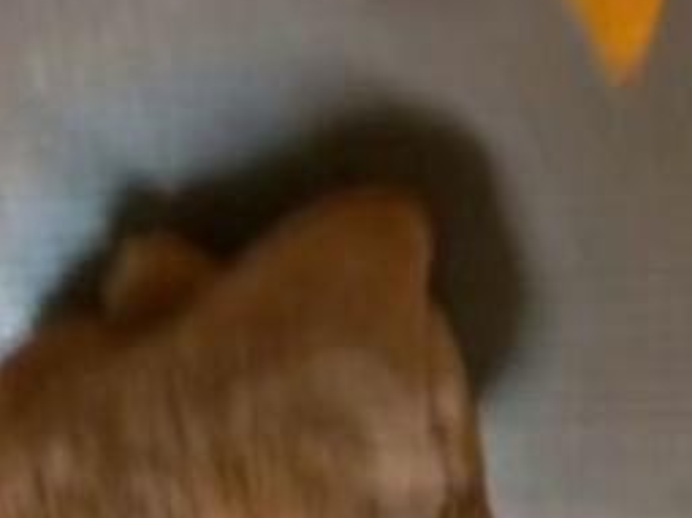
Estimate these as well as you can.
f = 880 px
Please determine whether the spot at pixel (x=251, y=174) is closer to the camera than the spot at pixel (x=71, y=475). No
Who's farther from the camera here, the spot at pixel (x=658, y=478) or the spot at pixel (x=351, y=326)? The spot at pixel (x=658, y=478)
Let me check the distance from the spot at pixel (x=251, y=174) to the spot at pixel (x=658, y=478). 12.6cm
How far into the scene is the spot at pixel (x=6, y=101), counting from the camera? 20.1cm
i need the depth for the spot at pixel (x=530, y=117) 19.6cm
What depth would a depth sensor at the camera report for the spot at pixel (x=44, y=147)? 20.4cm
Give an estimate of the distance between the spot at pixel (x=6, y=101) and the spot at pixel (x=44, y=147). 1.3cm
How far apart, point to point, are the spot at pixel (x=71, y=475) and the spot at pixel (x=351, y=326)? 5.3cm
